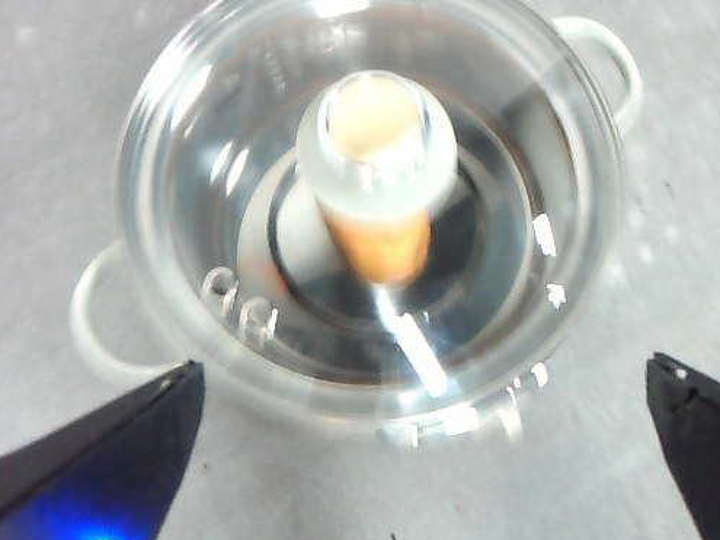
**Question:** Is the lid seen at (x=198, y=208) leftward or rightward of the gripper?
**Answer:** left

**Question:** How far ahead of the fingertips is the lid seen at (x=198, y=208), measured along the gripper's pointing direction?
**Answer:** 8.5 in

